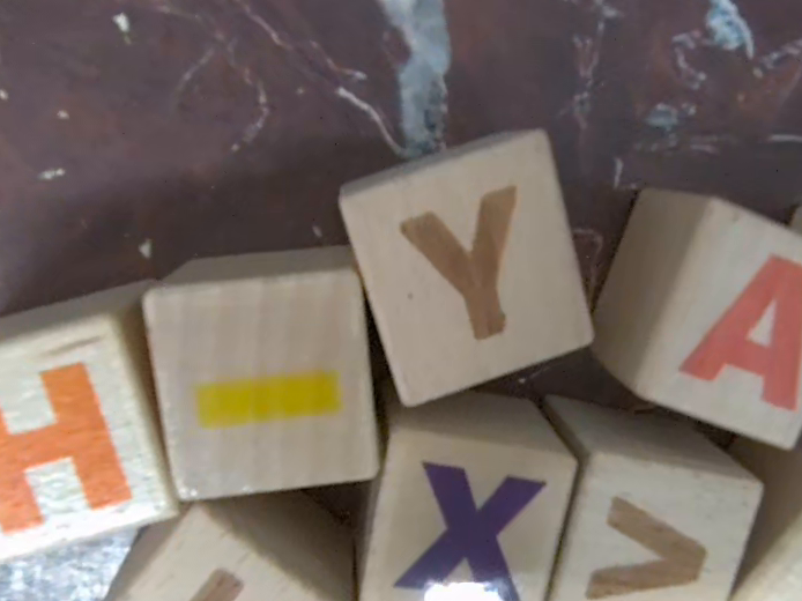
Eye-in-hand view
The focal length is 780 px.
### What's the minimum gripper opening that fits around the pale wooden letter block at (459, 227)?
0.030 m

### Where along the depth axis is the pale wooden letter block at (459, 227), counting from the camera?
0.109 m

